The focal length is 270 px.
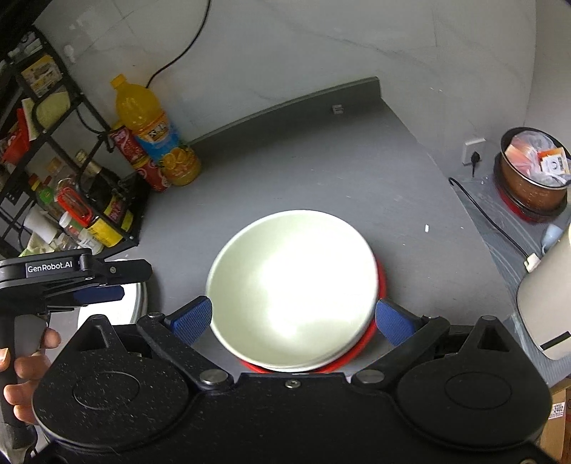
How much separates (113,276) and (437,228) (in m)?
0.346

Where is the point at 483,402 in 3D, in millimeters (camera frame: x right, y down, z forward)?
(42, 37, 38)

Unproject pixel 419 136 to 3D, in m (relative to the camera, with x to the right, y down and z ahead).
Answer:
(0.331, -0.267, 0.591)

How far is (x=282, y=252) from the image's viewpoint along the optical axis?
26.5cm

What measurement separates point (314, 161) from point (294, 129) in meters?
0.122

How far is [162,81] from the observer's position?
15.92 inches

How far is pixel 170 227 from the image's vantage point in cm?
46.6

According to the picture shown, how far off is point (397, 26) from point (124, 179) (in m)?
0.710

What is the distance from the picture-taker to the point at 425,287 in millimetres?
265

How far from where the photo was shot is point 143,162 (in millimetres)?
475

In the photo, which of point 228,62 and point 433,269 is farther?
point 228,62

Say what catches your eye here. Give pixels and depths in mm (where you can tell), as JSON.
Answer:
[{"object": "white bowl", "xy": [293, 286], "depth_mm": 269}, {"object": "orange juice bottle", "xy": [157, 139], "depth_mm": 422}, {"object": "red bowl", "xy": [373, 332]}, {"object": "brown bin", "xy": [532, 178]}, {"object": "grey counter", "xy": [321, 171], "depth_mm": 412}, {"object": "white appliance", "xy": [546, 296]}]

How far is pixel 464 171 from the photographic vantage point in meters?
0.711

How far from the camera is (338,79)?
459mm

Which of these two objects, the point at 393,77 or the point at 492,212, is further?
the point at 492,212

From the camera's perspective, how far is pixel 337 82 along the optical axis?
46.4 cm

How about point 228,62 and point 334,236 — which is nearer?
point 334,236

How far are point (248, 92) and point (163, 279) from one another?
38.9 cm
